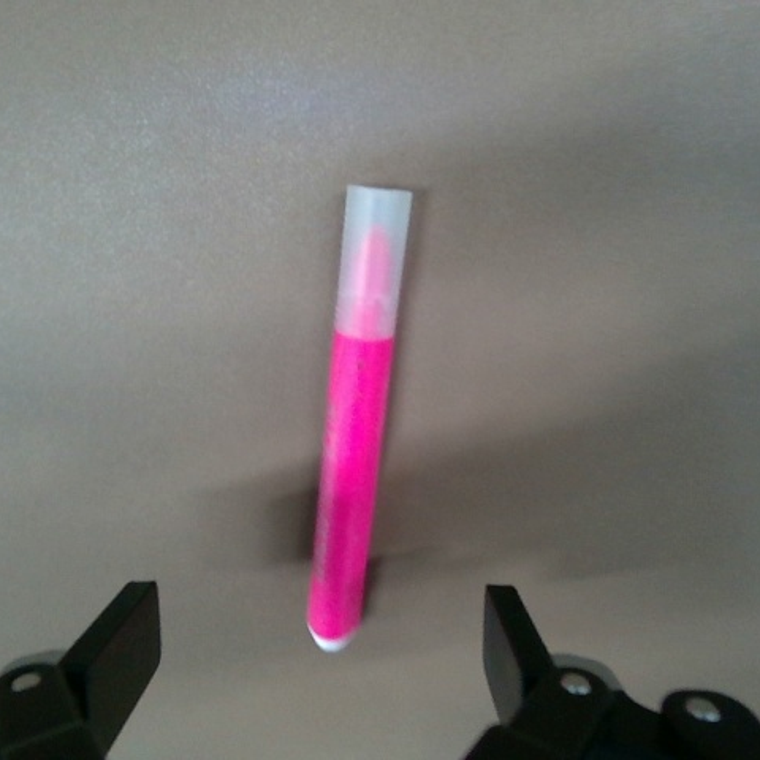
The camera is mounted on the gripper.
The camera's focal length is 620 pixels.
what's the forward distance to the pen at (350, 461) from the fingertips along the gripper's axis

0.5 cm

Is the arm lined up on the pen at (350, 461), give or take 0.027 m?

no

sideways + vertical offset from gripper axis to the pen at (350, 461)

right: 0.6 cm, up: 3.8 cm

